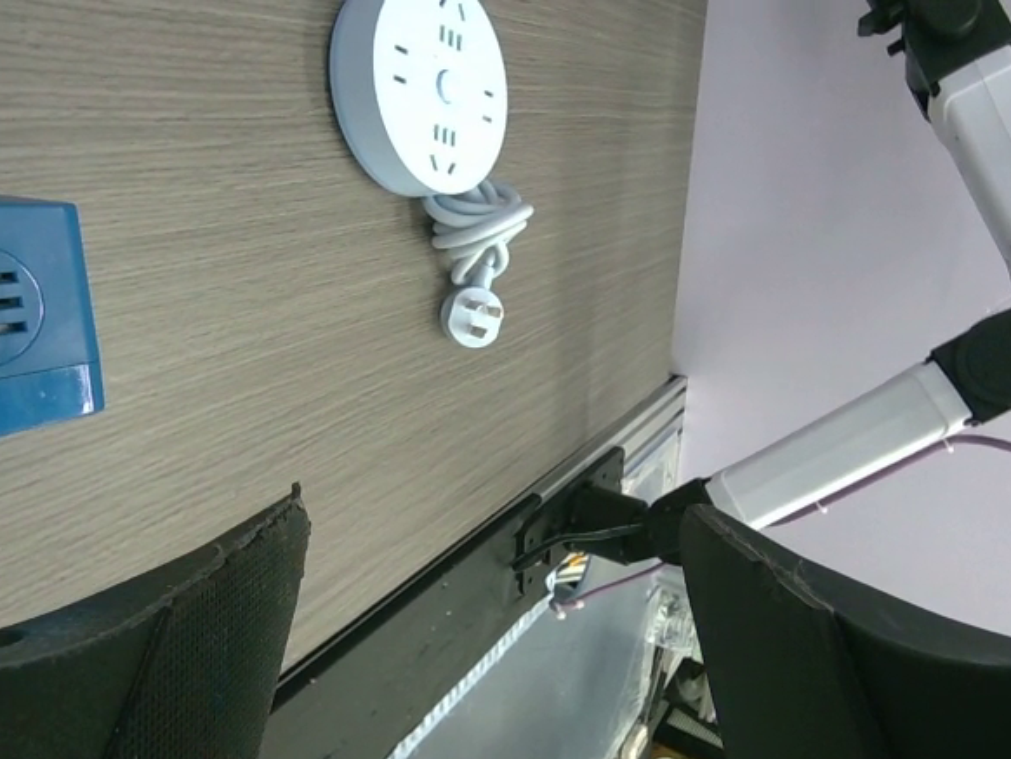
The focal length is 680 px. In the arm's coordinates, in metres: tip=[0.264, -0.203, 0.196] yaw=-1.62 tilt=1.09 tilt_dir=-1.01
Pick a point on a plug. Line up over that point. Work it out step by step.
Plug: pixel (471, 316)
Going straight down, the gripper lands at: (66, 376)
Gap right in the picture ≈ 0.218 m
Gap up in the picture ≈ -0.013 m (measured in the arm's xy plane; from this camera angle, the point appears above the landing spot)
Picture right, in the arm's axes = (cos(yaw), sin(yaw)) = (cos(-1.62), sin(-1.62)) = (-0.049, -0.999)
Picture up, in the arm's axes = (-sin(yaw), cos(yaw)) = (0.999, -0.049)
Move = gap right × picture right + gap up × picture up = 0.218 × (-0.049, -0.999) + (-0.013) × (0.999, -0.049) = (-0.024, -0.217) m
New position = tip + move = (0.264, -0.203) + (-0.024, -0.217) = (0.240, -0.420) m
Length of the move = √((-0.024)² + (-0.217)²) = 0.218 m
Lined up before moving (within 0.02 m)? 0.218 ≥ 0.02, so no
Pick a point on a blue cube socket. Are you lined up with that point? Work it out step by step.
Blue cube socket: pixel (28, 351)
Going straight down, the gripper lands at: (66, 376)
Gap right in the picture ≈ -0.033 m
Gap up in the picture ≈ 0.023 m
Picture right, in the arm's axes = (cos(yaw), sin(yaw)) = (cos(-1.62), sin(-1.62)) = (-0.049, -0.999)
Picture up, in the arm's axes = (-sin(yaw), cos(yaw)) = (0.999, -0.049)
Move = gap right × picture right + gap up × picture up = -0.033 × (-0.049, -0.999) + 0.023 × (0.999, -0.049) = (0.025, 0.032) m
New position = tip + move = (0.264, -0.203) + (0.025, 0.032) = (0.289, -0.171) m
Length of the move = √(0.025² + 0.032²) = 0.041 m
Lined up (within 0.02 m)? 0.041 ≥ 0.02, so no
